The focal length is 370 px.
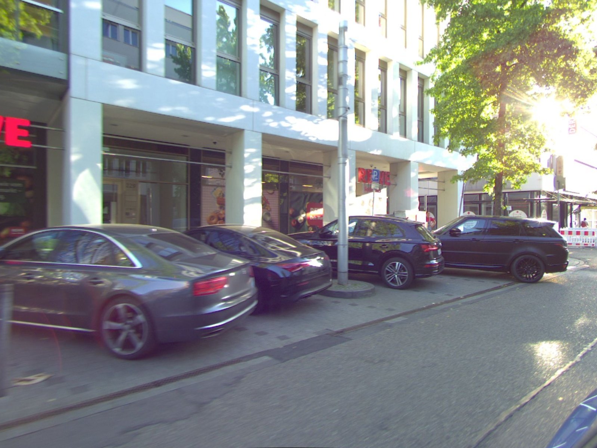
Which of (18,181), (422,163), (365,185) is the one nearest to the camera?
(18,181)

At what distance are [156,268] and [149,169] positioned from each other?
12.3 metres

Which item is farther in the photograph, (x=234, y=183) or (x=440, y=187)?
(x=440, y=187)

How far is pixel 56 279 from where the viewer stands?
4.47 metres

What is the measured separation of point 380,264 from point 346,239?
1288 mm

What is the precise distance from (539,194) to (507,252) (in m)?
21.0

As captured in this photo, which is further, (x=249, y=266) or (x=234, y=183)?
(x=234, y=183)

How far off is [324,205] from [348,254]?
5185 millimetres

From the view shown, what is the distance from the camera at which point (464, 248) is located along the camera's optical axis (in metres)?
10.6

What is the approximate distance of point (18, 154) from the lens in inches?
383

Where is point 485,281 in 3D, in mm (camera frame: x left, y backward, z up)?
(-4929, -9824, -1458)

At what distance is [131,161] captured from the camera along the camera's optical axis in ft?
48.5

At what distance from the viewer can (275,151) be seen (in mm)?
14100

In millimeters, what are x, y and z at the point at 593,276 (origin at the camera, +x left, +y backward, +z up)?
(-8218, -10416, -1410)

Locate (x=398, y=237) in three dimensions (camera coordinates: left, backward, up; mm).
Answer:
(-2395, -8874, -309)

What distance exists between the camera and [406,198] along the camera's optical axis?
50.3 feet

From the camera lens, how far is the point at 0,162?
31.2 ft

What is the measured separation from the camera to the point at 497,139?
38.5ft

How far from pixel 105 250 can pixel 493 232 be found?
984 centimetres

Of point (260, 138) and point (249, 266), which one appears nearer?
point (249, 266)

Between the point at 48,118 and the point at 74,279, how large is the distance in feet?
24.0

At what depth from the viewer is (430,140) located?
1603 centimetres

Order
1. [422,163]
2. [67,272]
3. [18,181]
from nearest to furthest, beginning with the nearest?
[67,272], [18,181], [422,163]
